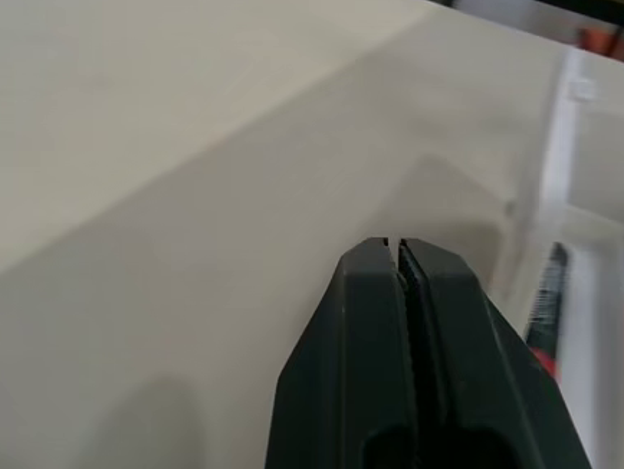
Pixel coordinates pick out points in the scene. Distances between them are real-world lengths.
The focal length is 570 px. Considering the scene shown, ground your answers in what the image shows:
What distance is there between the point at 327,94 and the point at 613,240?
21.9 centimetres

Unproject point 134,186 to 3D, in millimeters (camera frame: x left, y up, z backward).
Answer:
(86, 24, -283)

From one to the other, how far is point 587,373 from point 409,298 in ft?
0.590

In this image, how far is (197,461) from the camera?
6.64 inches

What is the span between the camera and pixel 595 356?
23.0 cm

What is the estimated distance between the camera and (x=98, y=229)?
252 mm

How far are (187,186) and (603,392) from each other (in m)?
0.209

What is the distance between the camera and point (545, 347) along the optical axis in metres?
0.230

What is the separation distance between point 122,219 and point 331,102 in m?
0.193

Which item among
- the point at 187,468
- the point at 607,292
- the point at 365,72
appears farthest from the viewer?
the point at 365,72

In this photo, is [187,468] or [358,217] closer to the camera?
[187,468]

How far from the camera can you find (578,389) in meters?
0.214

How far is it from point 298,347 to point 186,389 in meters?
0.127

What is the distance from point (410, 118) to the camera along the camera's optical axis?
402 mm

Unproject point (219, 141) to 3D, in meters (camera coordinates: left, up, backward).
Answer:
(0.053, 0.054, -0.331)

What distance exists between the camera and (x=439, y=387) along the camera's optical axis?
0.062 m

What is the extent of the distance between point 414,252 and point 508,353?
24mm

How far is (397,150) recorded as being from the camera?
0.359m

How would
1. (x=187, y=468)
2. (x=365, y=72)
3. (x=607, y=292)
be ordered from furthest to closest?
(x=365, y=72), (x=607, y=292), (x=187, y=468)

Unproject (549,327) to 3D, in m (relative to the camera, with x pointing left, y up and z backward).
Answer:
(-0.103, -0.041, -0.241)

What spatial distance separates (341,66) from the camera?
464 mm

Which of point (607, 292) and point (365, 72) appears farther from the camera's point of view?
point (365, 72)
